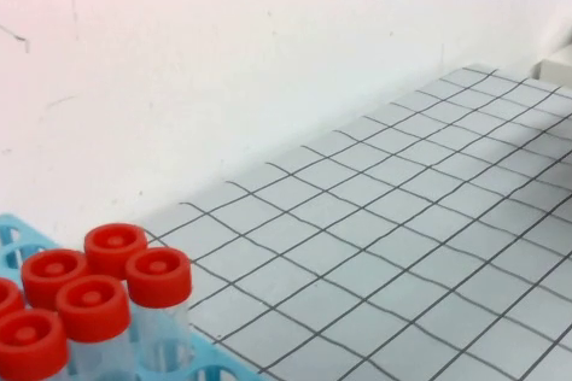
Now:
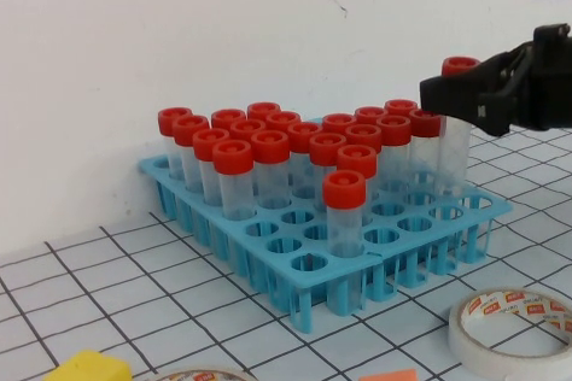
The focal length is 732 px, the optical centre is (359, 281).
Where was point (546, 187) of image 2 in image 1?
[367, 304]
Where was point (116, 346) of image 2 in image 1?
out of view
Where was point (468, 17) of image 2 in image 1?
[239, 37]
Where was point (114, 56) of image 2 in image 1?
out of view
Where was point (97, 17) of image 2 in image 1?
out of view
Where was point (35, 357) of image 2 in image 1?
out of view
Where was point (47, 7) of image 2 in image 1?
out of view
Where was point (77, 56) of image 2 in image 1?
out of view
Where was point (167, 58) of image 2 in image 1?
out of view
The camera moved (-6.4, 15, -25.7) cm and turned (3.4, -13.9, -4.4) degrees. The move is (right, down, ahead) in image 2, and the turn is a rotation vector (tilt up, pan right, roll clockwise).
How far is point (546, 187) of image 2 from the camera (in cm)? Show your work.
In image 1: (367, 304)
Lens distortion: small
Without the rotation = (367, 304) rotated by (-3.4, 13.9, 4.4) degrees = (545, 357)
Parallax in y = 357 − 187 = 170 px
Pixels from centre = 357 − 281 = 76 px
Depth = (focal length × move down − pixels from centre × move ahead) / parallax = (732 × 15 − 76 × (-25.7)) / 170 = (10980 − (-1953.2)) / 170 = 12933.2 / 170 = 76.1 cm
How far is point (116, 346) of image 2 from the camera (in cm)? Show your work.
In image 1: out of view, so can't triangulate
Depth by eye ≈ 51.8 cm
